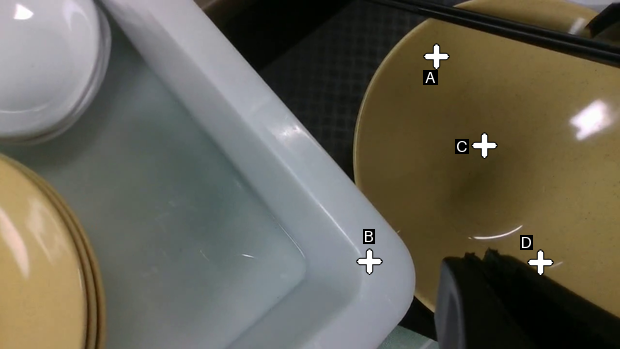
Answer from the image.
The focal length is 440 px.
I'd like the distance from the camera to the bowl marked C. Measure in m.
0.341

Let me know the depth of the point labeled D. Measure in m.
0.317

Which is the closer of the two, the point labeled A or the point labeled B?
point labeled B

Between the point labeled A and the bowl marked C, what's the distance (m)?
0.085

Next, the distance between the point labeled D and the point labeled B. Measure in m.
0.191

